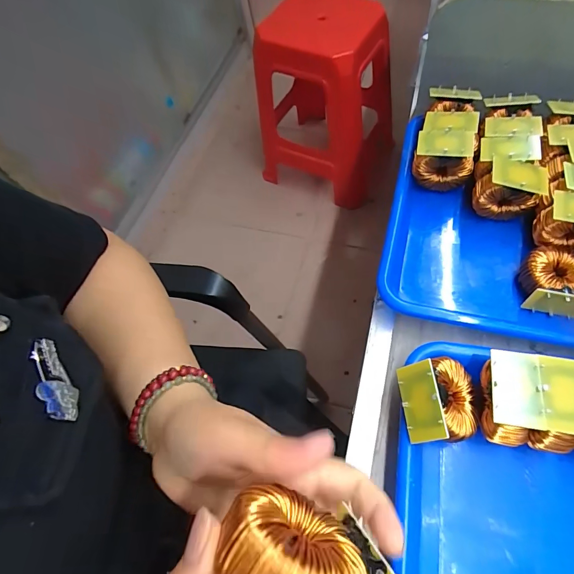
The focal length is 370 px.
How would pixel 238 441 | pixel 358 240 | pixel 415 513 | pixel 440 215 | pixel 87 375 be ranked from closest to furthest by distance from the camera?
pixel 238 441 → pixel 87 375 → pixel 415 513 → pixel 440 215 → pixel 358 240

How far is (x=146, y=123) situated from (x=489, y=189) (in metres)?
1.292

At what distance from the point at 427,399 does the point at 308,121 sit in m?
1.395

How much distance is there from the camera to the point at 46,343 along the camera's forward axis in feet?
0.672

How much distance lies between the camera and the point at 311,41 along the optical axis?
42.80 inches

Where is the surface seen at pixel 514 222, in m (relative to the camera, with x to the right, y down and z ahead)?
(0.226, -0.064, 0.340)

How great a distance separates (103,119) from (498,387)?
1.601 m

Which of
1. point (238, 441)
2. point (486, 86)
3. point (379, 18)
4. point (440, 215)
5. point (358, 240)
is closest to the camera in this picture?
point (238, 441)

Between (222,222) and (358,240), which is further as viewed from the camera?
(222,222)

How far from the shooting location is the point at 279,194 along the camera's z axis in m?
1.303

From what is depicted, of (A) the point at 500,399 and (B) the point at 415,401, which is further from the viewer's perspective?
(B) the point at 415,401

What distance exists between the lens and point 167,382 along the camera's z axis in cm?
22.7

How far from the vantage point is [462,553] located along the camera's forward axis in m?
0.232

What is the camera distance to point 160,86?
133.2 centimetres

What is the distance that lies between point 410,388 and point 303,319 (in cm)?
84.2

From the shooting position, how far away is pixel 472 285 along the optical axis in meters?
0.319

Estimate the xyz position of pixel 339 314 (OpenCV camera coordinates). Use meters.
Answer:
(0.158, 0.079, 1.063)

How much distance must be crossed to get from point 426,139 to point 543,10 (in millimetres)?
158

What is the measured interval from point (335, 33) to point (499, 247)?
96.4 centimetres

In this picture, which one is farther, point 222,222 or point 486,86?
point 222,222

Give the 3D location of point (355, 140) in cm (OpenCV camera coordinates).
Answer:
(21.1, -43.5, 109.4)

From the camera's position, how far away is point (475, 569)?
0.226 meters

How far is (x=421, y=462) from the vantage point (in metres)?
0.255
